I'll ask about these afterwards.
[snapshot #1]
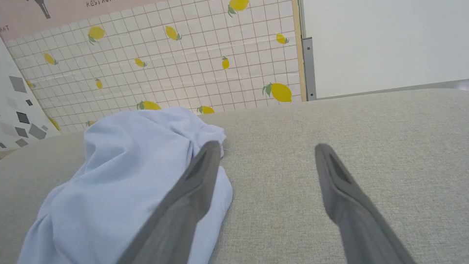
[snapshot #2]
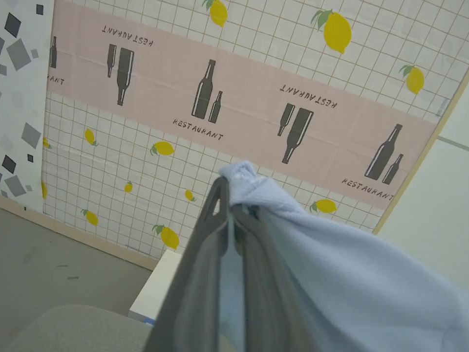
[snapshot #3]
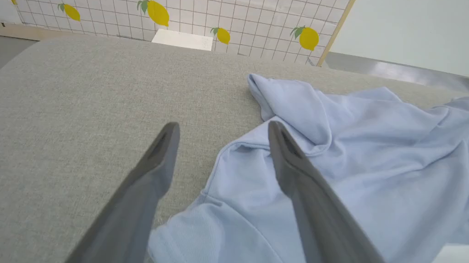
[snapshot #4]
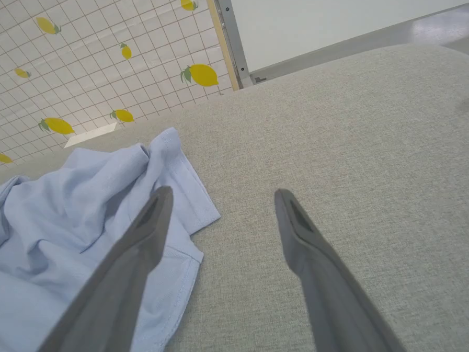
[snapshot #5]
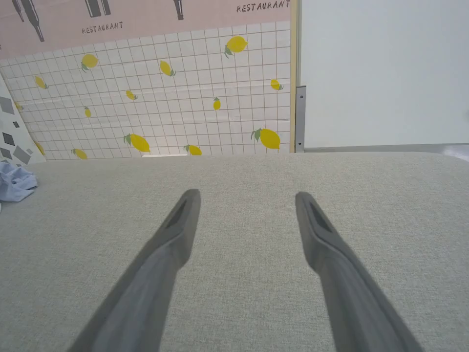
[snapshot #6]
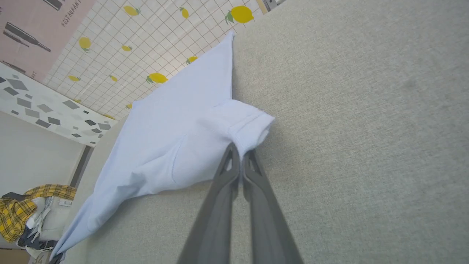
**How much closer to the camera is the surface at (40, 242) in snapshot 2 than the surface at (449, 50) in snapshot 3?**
18.4 centimetres.

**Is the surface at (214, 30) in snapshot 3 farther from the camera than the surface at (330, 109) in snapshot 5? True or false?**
False.

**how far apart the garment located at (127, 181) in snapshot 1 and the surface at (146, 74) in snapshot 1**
87.7 centimetres.

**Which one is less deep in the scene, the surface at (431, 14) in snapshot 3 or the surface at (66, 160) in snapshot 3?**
The surface at (66, 160) in snapshot 3.

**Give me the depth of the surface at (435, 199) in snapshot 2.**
97.4 centimetres.

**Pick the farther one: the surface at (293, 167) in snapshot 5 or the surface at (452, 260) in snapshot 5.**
The surface at (293, 167) in snapshot 5.

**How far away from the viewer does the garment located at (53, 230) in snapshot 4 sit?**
24.2 centimetres.

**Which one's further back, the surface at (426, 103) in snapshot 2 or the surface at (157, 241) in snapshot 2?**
The surface at (157, 241) in snapshot 2.

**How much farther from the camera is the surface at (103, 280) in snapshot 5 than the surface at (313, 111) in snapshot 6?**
5.2 centimetres.

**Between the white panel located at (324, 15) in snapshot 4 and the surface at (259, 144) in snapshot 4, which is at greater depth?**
The white panel located at (324, 15) in snapshot 4.

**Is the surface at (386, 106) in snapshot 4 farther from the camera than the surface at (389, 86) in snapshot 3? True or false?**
False.

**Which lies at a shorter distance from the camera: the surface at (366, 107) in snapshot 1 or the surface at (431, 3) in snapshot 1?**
The surface at (366, 107) in snapshot 1.

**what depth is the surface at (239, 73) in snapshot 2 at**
70.8 centimetres.

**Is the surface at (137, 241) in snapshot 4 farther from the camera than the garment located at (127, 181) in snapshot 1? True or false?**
False.

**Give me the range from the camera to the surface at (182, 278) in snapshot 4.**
19.9 centimetres.

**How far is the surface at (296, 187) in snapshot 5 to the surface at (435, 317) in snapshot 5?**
21.5 centimetres.

